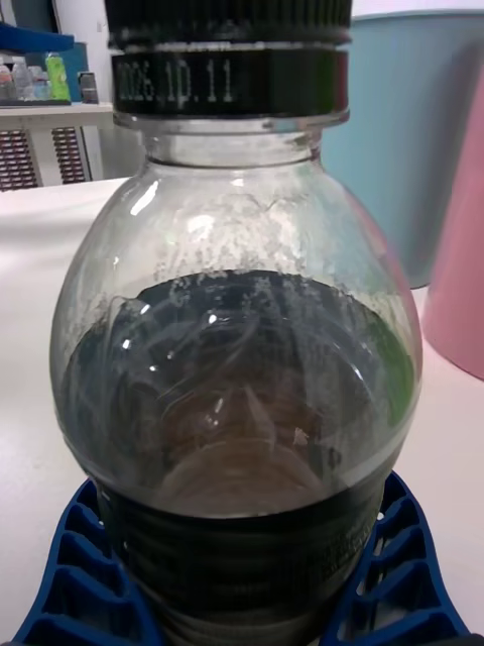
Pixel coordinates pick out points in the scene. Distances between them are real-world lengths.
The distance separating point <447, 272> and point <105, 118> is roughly one hundred fifty centimetres.
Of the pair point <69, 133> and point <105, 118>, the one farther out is point <69, 133>.
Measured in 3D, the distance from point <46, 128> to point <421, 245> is one hundred forty-seven centimetres.
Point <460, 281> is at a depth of twenty-seven centimetres.
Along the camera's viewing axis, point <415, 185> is thirty-three centimetres out.
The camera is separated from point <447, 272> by twenty-eight centimetres.
